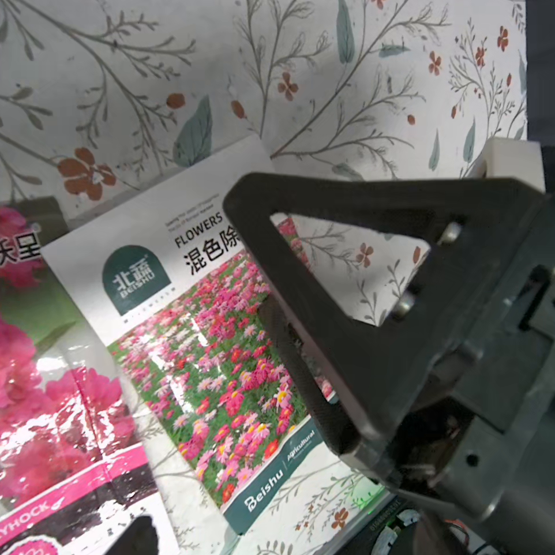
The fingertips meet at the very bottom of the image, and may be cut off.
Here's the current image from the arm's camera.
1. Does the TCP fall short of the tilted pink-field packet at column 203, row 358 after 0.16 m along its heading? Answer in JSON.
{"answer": false}
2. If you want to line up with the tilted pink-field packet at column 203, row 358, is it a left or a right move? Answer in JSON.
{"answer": "left"}
